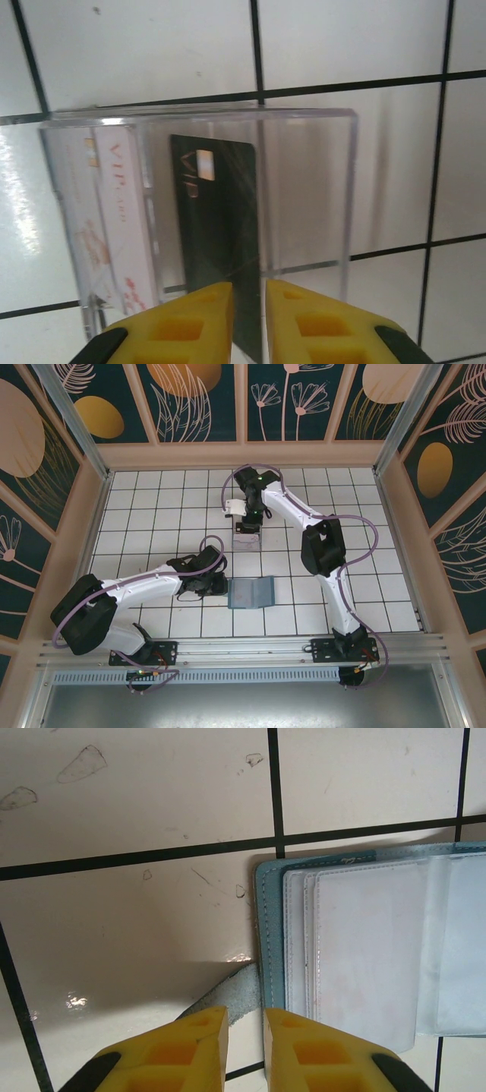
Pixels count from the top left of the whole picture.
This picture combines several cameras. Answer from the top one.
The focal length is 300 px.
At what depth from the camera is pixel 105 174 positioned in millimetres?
114

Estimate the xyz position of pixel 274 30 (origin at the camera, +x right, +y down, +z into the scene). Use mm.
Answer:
(15, -73, 140)

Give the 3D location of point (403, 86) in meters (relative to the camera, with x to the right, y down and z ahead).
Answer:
(0.085, -0.052, 0.156)

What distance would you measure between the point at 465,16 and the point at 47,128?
212 mm

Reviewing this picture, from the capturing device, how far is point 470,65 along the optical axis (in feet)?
0.520

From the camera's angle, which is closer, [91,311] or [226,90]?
[226,90]

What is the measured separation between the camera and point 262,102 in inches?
5.84

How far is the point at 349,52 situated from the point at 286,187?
75 millimetres

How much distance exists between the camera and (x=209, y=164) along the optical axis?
108 mm

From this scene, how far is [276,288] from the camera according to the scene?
0.081m

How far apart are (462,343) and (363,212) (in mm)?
139

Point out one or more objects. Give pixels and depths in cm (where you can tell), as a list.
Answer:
- clear box (311, 189)
- white card (121, 220): 11.6 cm
- black card (221, 212): 10.9 cm

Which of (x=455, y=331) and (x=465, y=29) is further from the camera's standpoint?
(x=455, y=331)

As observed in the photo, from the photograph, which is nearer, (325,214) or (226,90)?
(226,90)

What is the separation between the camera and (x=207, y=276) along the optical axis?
0.402 ft

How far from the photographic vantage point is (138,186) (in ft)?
0.345

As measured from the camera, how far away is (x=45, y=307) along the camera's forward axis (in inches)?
6.36

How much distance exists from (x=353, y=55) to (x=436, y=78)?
0.049m
